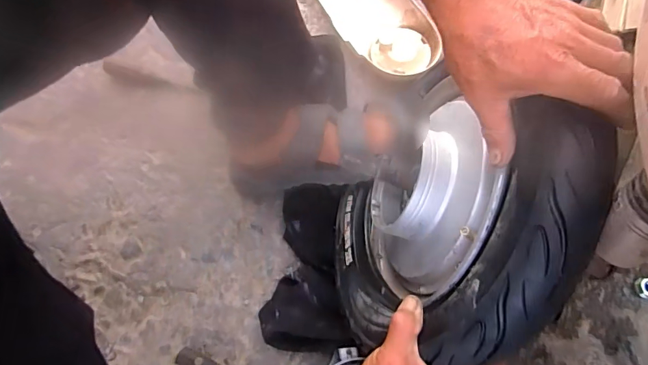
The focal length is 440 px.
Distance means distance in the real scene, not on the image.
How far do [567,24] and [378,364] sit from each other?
0.300m

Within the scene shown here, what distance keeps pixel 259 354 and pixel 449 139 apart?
39.2 cm

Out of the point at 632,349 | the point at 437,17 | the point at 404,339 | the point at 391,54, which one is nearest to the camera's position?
the point at 437,17

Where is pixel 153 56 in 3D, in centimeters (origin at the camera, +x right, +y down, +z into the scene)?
(-30.0, -22.1, 77.1)

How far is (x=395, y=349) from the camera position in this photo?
36.6 centimetres

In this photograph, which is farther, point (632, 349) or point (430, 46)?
point (430, 46)

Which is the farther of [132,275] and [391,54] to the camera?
[391,54]

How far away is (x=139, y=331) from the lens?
24.74 inches

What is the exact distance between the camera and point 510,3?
294 mm

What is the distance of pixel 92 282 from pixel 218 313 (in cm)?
19.7

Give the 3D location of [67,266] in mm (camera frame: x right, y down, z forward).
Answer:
(-383, 124, 671)

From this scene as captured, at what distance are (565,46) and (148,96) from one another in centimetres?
65.5

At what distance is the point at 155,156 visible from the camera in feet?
2.422

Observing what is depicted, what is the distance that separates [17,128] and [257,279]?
490 mm

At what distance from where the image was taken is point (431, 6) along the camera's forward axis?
0.989ft

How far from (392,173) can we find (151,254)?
0.402 meters

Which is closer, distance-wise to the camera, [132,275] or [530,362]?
[530,362]

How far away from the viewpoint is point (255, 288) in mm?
634

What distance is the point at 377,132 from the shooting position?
59.1cm

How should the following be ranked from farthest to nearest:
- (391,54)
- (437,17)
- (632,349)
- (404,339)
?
(391,54) > (632,349) > (404,339) > (437,17)

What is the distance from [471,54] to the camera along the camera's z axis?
1.000 feet

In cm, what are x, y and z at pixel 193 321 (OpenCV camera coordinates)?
(-18.3, 19.5, 62.8)

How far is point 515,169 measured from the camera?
0.344m
